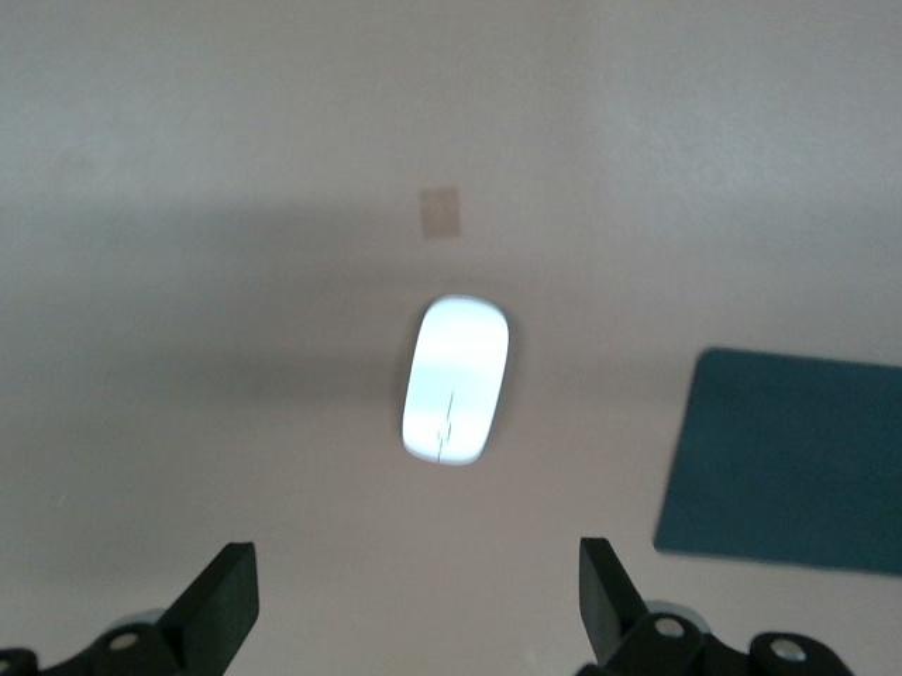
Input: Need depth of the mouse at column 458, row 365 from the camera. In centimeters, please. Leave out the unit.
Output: 35
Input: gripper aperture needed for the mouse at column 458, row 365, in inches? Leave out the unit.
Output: 2
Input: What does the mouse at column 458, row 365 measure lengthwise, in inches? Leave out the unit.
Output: 5
